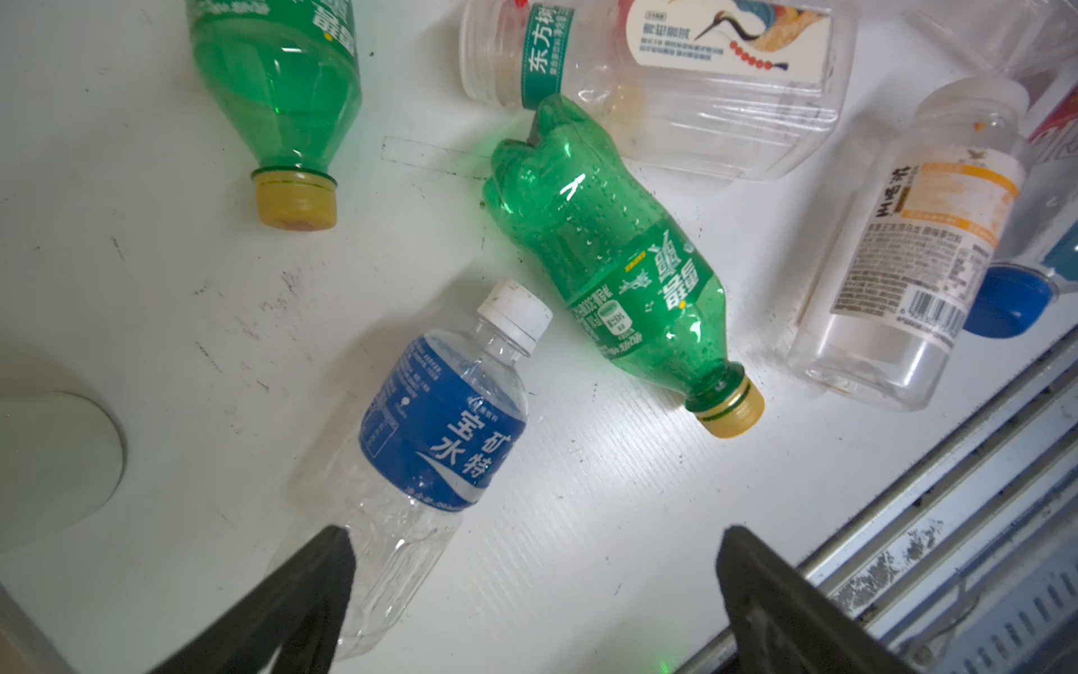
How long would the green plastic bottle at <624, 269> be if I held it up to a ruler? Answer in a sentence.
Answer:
It's about 15.5cm long.
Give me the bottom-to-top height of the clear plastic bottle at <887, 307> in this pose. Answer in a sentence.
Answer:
It's 5.6cm tall.
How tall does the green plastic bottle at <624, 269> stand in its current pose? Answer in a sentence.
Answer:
Its top is 5.9cm up.
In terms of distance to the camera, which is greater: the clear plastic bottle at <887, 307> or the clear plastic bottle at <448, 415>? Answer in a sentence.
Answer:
The clear plastic bottle at <887, 307> is farther.
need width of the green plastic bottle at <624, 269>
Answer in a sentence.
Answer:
I'd say 5.6cm.
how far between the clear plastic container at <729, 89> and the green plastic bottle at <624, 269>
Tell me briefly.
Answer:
roughly 7.8cm
